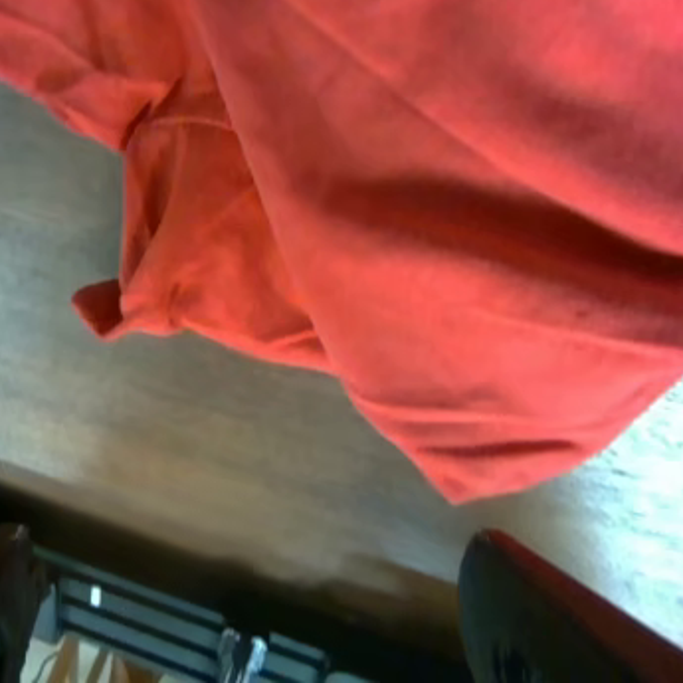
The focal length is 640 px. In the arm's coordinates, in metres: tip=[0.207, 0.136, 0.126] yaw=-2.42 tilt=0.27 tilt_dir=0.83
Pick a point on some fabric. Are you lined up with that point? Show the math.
Fabric: pixel (497, 181)
Where the gripper would land: (346, 290)
Gap right in the picture: about 0.038 m
Gap up in the picture: about 0.031 m
Picture right, in the arm's axes = (cos(yaw), sin(yaw)) = (cos(-2.42), sin(-2.42)) = (-0.751, -0.661)
Picture up, in the arm's axes = (-sin(yaw), cos(yaw)) = (0.661, -0.751)
Move = gap right * picture right + gap up * picture up = 0.038 * (-0.751, -0.661) + 0.031 * (0.661, -0.751) = (-0.008, -0.048) m
New position = tip + move = (0.207, 0.136) + (-0.008, -0.048) = (0.199, 0.088) m
Distance to move = sqrt((-0.008)^2 + (-0.048)^2) = 0.049 m
Lined up (within 0.02 m)? 0.049 >= 0.02, so no
